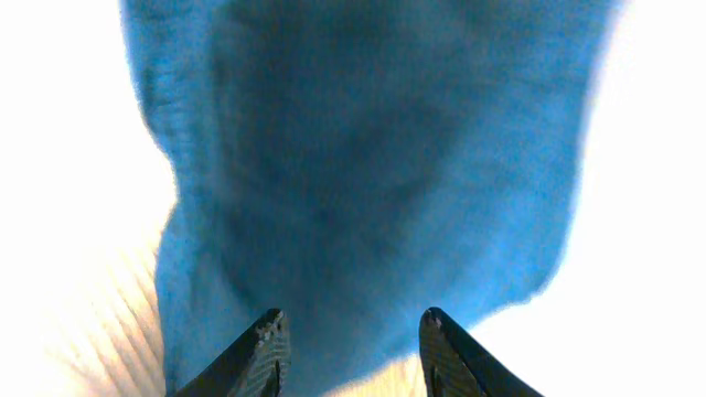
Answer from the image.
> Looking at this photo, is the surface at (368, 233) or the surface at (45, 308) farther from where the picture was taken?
The surface at (368, 233) sits farther back.
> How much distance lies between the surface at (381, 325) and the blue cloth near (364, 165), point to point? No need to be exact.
It comes to 4 inches.
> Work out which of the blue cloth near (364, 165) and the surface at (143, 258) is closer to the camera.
The surface at (143, 258) is in front.
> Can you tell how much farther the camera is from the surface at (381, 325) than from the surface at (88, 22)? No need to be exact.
Approximately 5 inches.
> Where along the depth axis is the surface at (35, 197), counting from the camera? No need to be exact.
5 inches or so.
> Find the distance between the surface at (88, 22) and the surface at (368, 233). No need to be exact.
~6 inches
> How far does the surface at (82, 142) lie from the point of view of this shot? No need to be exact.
5 inches or so.
